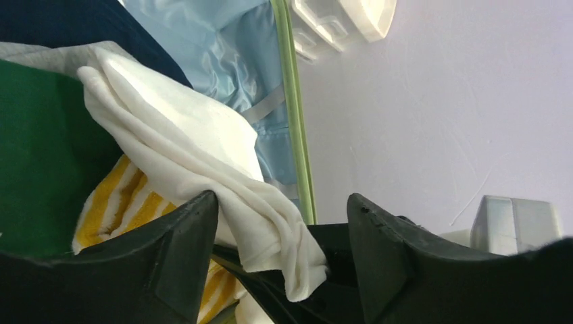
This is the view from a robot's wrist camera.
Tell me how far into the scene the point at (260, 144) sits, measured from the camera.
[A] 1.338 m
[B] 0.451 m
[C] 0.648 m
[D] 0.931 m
[B]
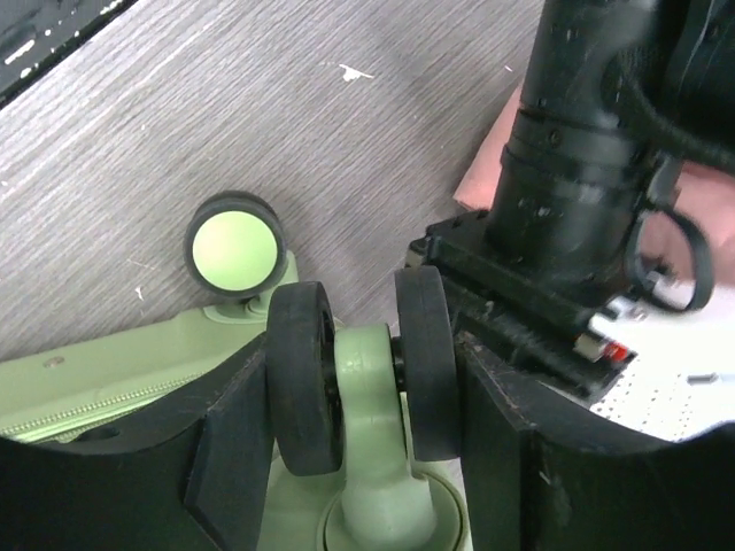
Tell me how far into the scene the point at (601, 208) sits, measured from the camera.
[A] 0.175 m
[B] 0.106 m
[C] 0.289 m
[A]
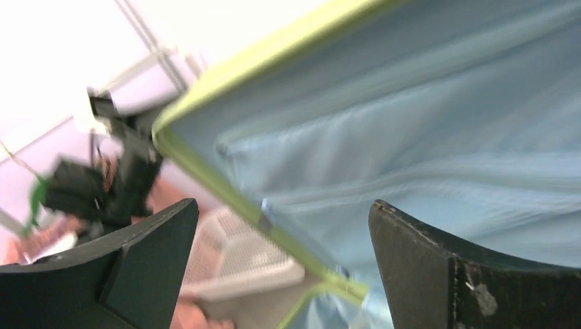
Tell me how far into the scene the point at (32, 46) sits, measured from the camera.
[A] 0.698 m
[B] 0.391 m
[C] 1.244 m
[A]
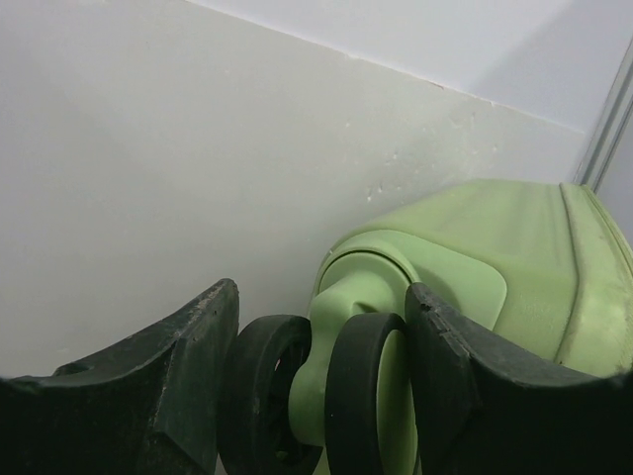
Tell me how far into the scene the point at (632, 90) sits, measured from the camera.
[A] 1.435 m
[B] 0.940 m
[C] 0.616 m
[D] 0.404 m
[C]
